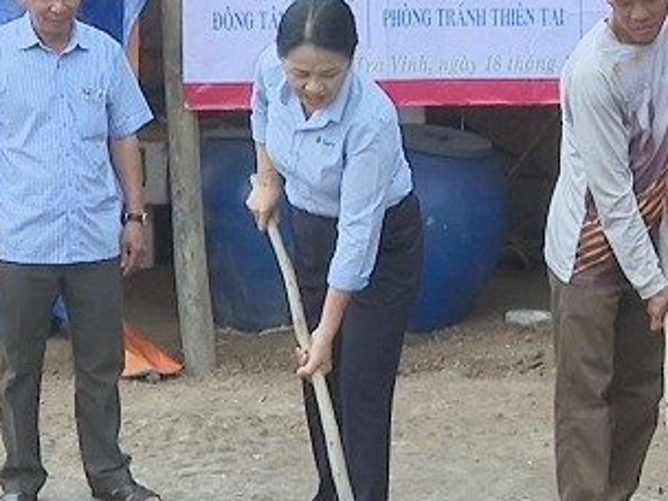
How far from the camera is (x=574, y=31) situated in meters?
5.68

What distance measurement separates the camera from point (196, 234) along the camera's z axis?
590cm

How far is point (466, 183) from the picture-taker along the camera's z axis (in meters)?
6.51

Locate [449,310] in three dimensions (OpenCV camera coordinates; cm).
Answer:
(47, 24, 655)

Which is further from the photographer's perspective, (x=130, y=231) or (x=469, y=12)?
(x=469, y=12)

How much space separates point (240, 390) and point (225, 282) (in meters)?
0.72

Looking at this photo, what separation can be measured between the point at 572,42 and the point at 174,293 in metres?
2.29

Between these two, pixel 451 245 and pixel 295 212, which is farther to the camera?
pixel 451 245

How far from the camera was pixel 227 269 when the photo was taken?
6.38 meters

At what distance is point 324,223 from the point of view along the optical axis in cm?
390

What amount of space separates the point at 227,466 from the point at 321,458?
0.89m

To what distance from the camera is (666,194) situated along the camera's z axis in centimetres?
411

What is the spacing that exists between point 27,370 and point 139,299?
8.27ft

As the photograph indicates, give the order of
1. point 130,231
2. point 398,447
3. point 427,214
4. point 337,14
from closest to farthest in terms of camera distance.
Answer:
point 337,14 → point 130,231 → point 398,447 → point 427,214

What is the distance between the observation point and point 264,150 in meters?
4.06

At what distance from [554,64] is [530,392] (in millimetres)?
1180

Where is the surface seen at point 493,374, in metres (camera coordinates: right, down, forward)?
(0.60, 0.46, 6.09)

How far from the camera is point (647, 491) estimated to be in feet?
16.0

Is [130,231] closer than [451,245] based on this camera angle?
Yes

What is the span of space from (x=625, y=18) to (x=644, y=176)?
46cm

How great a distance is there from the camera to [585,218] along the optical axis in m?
3.98

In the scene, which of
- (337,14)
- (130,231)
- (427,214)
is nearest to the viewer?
(337,14)

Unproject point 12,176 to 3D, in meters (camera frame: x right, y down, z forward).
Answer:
(-0.86, -0.20, 4.31)
